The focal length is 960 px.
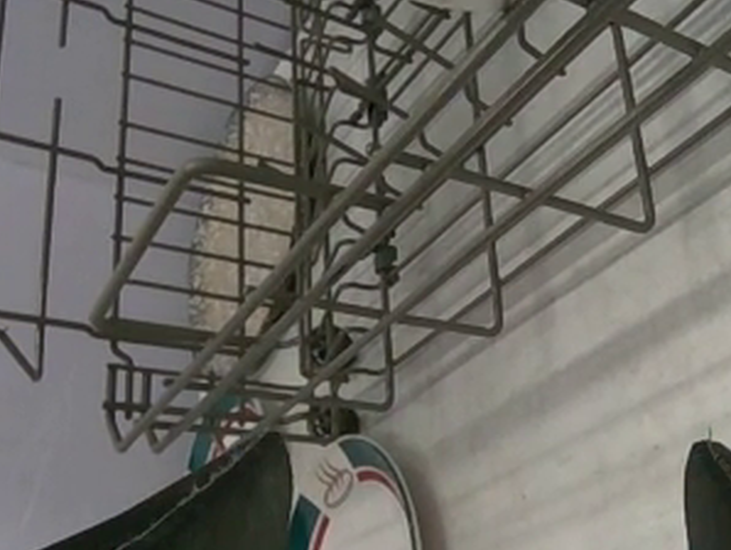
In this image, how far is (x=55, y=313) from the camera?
1002 millimetres

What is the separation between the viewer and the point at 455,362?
549mm

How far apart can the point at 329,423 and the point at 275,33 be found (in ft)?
1.483

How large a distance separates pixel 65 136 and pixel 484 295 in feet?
2.165

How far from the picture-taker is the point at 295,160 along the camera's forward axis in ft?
2.511

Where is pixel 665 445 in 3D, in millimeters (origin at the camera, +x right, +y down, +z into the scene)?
(125, 71, 383)

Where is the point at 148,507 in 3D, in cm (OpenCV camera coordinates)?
(-2.5, 2.7, 11.6)

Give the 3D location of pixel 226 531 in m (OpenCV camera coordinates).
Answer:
(-0.017, 0.032, 0.122)

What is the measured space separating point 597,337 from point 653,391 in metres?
0.048

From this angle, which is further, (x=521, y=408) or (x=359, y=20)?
(x=359, y=20)

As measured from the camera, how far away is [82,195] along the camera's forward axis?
107.7 cm

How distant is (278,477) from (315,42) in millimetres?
658

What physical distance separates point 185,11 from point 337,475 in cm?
47.0

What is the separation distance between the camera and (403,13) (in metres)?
0.659

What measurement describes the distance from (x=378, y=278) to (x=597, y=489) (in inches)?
9.54

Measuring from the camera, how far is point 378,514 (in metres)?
0.584

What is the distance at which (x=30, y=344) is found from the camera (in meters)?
0.976

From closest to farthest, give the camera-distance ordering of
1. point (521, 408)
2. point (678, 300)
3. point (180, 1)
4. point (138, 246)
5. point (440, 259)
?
point (138, 246) → point (678, 300) → point (521, 408) → point (440, 259) → point (180, 1)

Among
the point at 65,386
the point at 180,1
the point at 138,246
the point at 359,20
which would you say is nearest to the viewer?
the point at 138,246

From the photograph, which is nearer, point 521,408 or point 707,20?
point 707,20

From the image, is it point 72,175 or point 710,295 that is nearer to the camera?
point 710,295

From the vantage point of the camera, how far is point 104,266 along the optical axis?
1.048 metres

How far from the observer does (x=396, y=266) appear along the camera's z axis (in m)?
0.611
